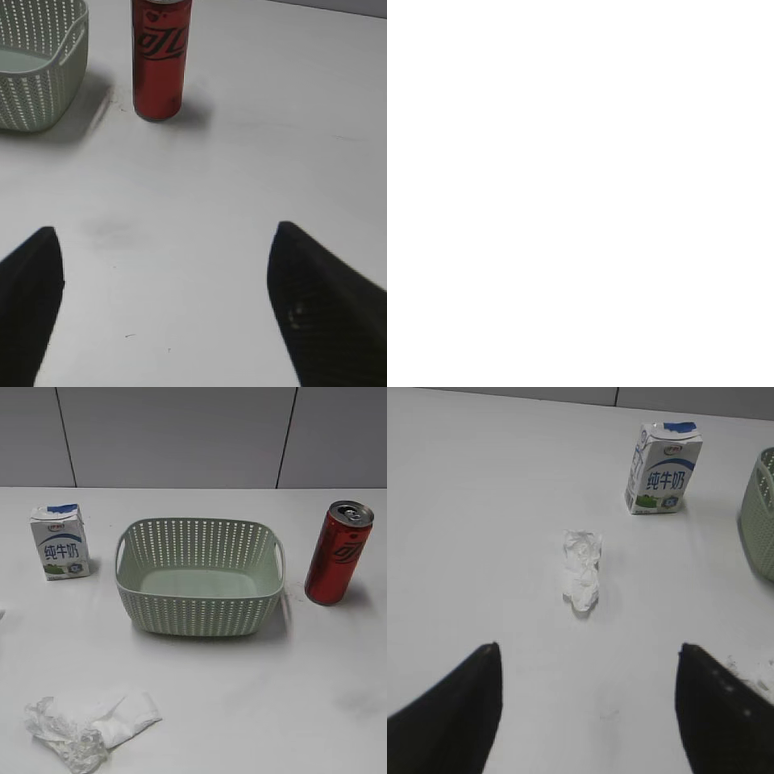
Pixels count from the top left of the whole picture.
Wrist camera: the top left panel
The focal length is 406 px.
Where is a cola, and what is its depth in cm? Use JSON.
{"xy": [161, 54], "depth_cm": 37.9}
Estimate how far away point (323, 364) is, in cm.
8.7
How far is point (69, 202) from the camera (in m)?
0.373
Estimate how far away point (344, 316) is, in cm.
7.7
